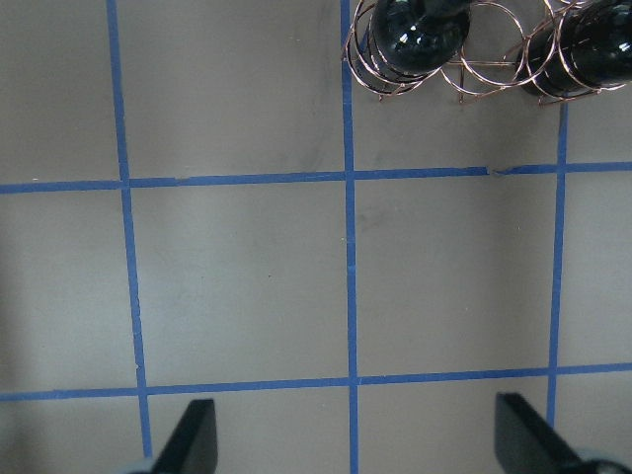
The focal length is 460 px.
1. Project the fingertip-to-bottle seen at (418,34) vector onto the approach axis: how long is it? In centimeters, please.
17.3
2. How far do I shift left or right to line up with the bottle seen at (418,34)? In centimeters, please.
5.7 right
3. To aim at the bottle seen at (418,34), must I shift up or down in what my camera sees?
up
